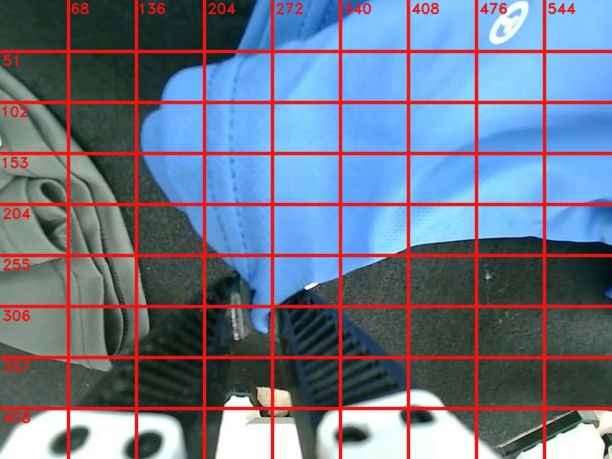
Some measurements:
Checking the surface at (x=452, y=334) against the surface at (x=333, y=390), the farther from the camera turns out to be the surface at (x=452, y=334).
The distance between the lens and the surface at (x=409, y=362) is 217 mm.
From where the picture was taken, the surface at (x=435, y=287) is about 198 mm away.
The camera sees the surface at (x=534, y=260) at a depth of 190 mm.
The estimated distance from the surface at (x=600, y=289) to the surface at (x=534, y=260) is 36 mm.
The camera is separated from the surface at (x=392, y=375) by 90 mm.
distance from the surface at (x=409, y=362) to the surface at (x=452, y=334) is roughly 26 mm
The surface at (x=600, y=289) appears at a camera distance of 196 mm.
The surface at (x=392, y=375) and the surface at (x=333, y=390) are 13 mm apart.
